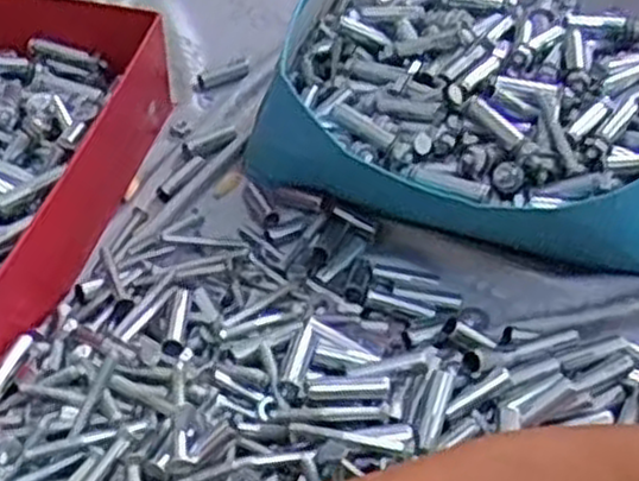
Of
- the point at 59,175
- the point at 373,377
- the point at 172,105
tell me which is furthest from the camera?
the point at 172,105

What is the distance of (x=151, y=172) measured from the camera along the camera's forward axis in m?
0.602

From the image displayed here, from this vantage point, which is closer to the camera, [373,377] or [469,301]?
[373,377]

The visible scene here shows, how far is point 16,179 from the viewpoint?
1.664 ft

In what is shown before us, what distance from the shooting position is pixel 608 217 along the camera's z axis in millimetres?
501

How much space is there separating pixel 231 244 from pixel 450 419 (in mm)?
176

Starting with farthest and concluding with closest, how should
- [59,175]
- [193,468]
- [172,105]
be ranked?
[172,105] > [59,175] > [193,468]

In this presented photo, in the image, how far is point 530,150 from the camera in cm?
50.3

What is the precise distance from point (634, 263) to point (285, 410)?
0.771 feet

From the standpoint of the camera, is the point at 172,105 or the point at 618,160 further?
the point at 172,105

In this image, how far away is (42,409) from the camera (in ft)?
1.366

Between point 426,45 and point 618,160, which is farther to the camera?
point 426,45

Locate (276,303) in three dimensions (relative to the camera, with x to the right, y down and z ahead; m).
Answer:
(-0.024, 0.034, 0.500)

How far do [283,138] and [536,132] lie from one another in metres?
0.149

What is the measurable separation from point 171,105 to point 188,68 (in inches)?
1.97

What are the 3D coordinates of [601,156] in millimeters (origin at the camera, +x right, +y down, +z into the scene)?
(155, -46, 508)

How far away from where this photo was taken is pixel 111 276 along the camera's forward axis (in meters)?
0.517

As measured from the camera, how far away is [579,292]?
20.96 inches

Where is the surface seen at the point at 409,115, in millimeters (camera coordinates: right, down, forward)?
(52, -72, 534)

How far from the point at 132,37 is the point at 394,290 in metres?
0.244

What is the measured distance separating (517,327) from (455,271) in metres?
0.055

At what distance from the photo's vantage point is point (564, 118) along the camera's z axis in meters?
0.535

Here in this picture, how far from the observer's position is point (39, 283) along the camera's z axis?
0.491m
